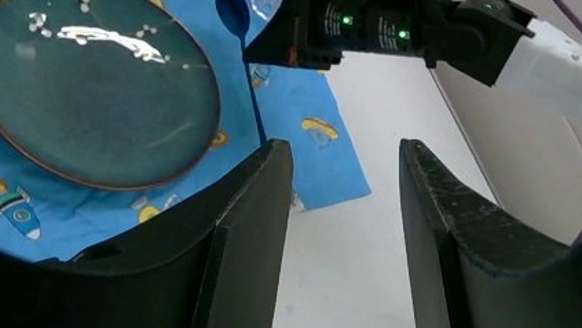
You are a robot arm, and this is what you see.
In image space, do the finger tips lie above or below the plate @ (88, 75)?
The finger tips appear below the plate @ (88, 75) in the picture.
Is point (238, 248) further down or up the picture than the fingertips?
Point (238, 248) is further down in the picture.
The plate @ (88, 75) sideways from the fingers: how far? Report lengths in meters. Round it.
Approximately 0.24 meters to the left.
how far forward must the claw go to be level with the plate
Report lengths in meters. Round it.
Looks like 0.23 meters.
